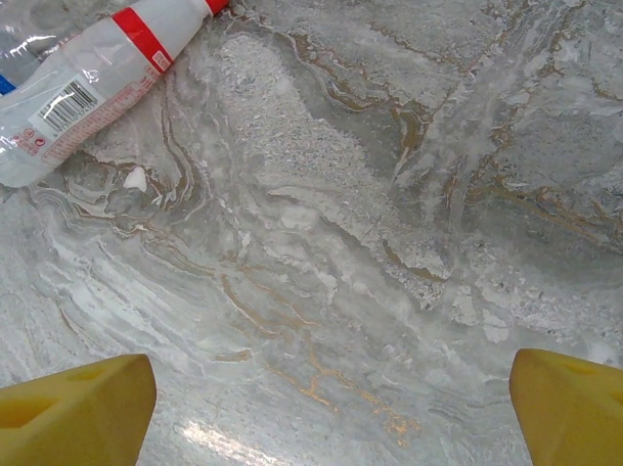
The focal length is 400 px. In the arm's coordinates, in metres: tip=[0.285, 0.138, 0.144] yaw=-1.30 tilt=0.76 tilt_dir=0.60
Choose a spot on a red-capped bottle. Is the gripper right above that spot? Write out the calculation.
Red-capped bottle: pixel (92, 88)
Going straight down, the gripper lands at: (405, 348)
Error right in the image: about -0.186 m
Error up in the image: about 0.167 m
Image right, in the arm's axes = (cos(yaw), sin(yaw)) = (cos(-1.30), sin(-1.30)) = (0.267, -0.964)
Image up, in the arm's axes = (-sin(yaw), cos(yaw)) = (0.964, 0.267)
Move = error right * image right + error up * image up = -0.186 * (0.267, -0.964) + 0.167 * (0.964, 0.267) = (0.111, 0.224) m
Target = tip + move = (0.285, 0.138) + (0.111, 0.224) = (0.396, 0.362) m
Length of the move = sqrt(0.111^2 + 0.224^2) = 0.250 m
Lined up (within 0.02 m)? 0.250 >= 0.02, so no
